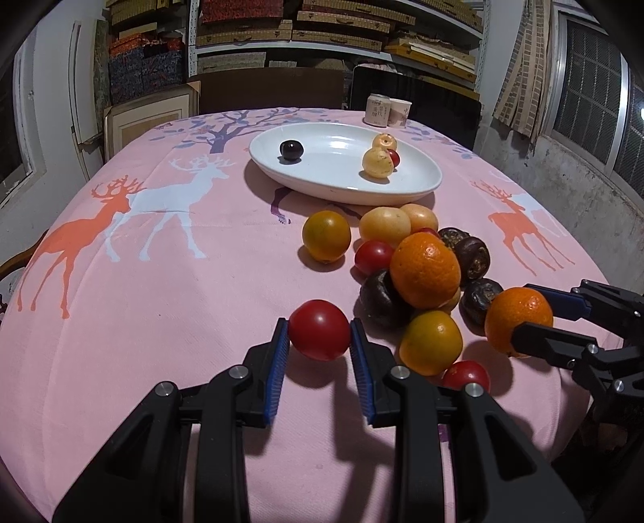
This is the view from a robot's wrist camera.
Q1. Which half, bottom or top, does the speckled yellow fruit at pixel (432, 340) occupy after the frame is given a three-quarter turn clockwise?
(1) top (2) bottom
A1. 1

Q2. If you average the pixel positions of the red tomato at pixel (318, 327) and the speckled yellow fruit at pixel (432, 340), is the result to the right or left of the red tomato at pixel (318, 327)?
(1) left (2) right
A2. 2

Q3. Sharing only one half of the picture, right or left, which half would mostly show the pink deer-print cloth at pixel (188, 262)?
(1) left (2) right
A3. 1

